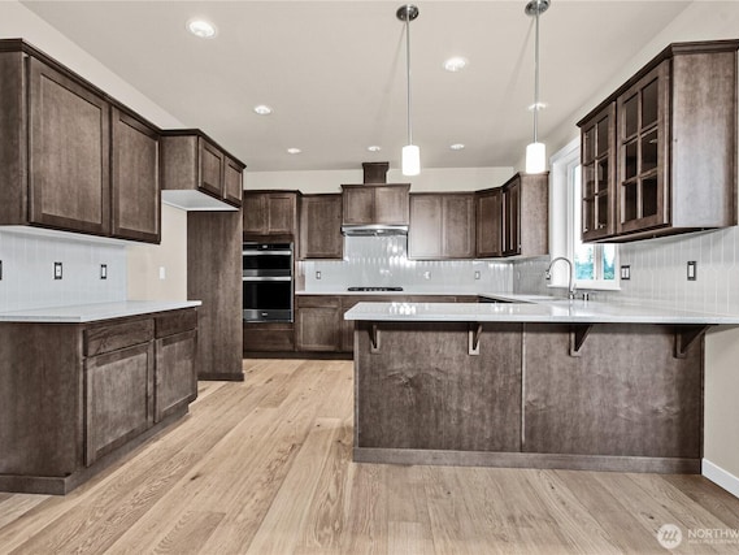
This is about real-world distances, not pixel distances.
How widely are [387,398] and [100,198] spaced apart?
2127mm

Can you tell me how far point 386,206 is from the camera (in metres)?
5.67

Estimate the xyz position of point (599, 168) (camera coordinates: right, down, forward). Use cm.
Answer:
(147, -70, 279)

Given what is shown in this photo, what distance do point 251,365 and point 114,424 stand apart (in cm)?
282

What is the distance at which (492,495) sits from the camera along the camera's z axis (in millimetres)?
2159

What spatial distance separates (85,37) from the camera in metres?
2.74

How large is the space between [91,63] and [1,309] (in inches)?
72.3

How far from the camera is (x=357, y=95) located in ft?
11.9

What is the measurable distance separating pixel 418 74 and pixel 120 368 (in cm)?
286

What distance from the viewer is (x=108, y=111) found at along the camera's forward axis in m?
2.65

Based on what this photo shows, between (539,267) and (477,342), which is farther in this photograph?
(539,267)

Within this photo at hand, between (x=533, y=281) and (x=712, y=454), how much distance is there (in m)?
2.95

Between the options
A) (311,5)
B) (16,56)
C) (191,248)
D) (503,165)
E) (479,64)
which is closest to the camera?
(16,56)

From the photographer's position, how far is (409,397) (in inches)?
99.8

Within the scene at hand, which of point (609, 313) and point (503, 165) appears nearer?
point (609, 313)

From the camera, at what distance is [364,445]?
2535 millimetres

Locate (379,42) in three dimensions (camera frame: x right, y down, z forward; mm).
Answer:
(67, -1545, 2828)

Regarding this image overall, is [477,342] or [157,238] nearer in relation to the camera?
[477,342]

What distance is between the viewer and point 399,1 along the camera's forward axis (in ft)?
7.96

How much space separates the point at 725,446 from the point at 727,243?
1031 millimetres

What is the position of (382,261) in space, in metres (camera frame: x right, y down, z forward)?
(0.18, -0.22, 6.19)

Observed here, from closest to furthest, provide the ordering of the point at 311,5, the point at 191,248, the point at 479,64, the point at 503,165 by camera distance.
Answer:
the point at 311,5
the point at 479,64
the point at 191,248
the point at 503,165

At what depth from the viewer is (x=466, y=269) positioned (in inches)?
242
